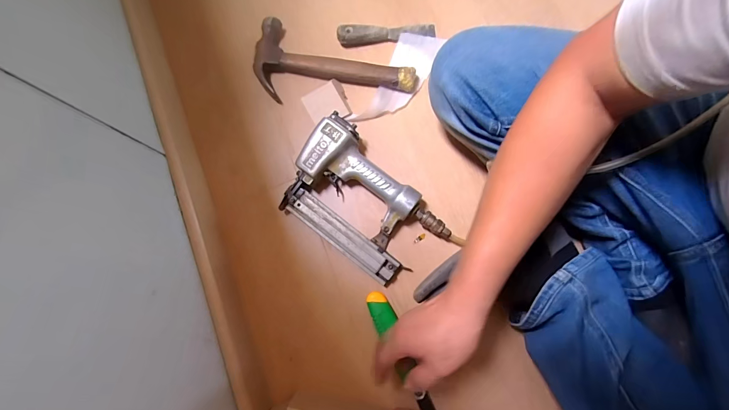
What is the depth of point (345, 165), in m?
0.49
